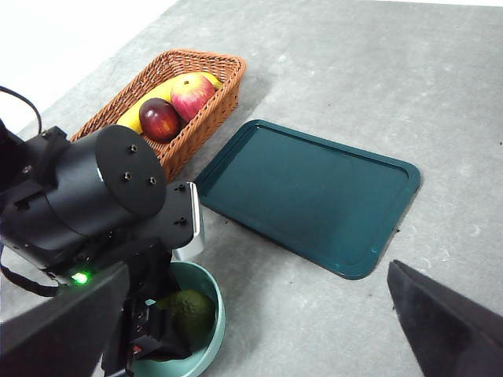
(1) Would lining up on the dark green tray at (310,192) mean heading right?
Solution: Yes
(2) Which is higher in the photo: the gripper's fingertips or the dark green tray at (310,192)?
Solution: The dark green tray at (310,192)
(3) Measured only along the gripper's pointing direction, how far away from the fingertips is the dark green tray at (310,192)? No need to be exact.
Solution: About 30 centimeters
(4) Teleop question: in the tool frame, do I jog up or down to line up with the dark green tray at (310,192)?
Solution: Down
